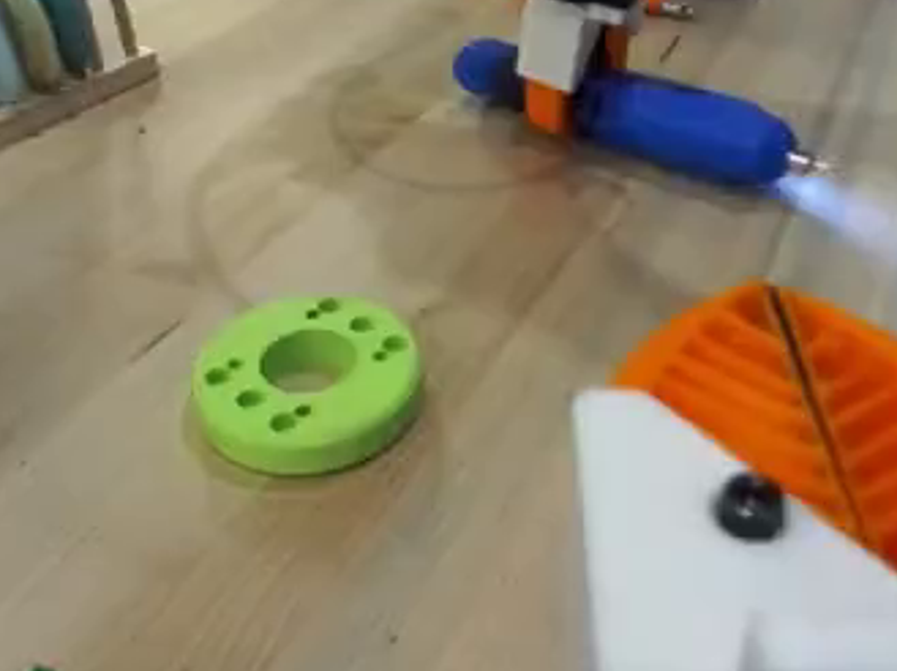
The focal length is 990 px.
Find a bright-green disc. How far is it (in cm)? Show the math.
Location: (306, 372)
Edges: (194, 385), (418, 385)
Apparent size = 418 - 194 = 224 px
Actual size ≈ 8.5 cm
Depth = focal length * actual size / apparent size = 990 * 8.5 / 224 = 37.6 cm
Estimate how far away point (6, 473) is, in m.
0.368
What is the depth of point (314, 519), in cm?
35.3
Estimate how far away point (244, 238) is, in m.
0.494
